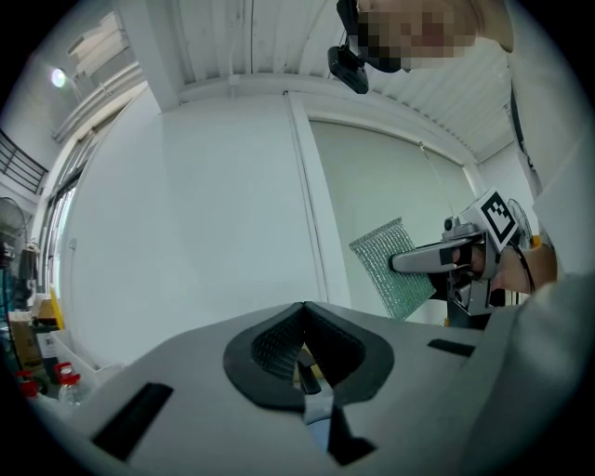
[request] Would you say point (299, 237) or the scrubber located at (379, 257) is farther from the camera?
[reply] point (299, 237)
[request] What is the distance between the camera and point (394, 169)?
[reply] 108.0 cm
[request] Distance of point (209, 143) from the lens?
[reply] 66.0 cm
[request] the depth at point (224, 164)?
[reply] 64.4 cm
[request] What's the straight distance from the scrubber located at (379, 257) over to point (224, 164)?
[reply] 80.5 cm
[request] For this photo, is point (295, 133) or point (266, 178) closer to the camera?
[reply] point (266, 178)
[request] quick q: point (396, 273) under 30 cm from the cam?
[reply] yes
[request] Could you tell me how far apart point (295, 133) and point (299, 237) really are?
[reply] 68.0 cm
